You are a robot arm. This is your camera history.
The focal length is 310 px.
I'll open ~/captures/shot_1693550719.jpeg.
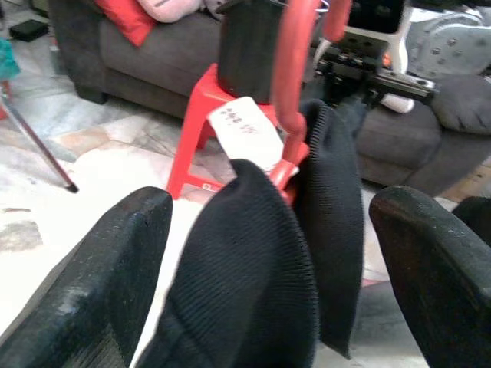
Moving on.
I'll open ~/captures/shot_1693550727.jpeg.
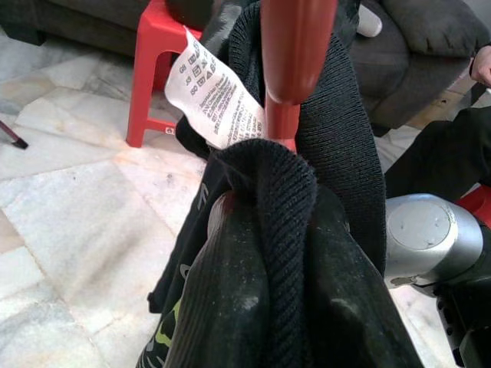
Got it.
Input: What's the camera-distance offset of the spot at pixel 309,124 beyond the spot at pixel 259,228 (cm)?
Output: Just about 3.7 cm.
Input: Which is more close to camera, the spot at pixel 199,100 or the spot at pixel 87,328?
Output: The spot at pixel 199,100, by the look of it.
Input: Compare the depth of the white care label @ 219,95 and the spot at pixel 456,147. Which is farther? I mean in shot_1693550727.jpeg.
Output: The spot at pixel 456,147 is deeper.
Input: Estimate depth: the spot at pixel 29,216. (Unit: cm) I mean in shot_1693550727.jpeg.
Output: Roughly 81.1 cm from the viewpoint.
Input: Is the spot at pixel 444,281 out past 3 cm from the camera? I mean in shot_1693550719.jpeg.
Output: yes
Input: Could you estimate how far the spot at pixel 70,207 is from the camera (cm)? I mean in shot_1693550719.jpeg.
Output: Looks like 93.9 cm.
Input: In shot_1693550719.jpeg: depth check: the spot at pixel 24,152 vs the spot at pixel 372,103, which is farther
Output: The spot at pixel 24,152 sits farther back.
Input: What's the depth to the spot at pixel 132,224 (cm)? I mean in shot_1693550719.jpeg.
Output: About 7.2 cm from the camera.
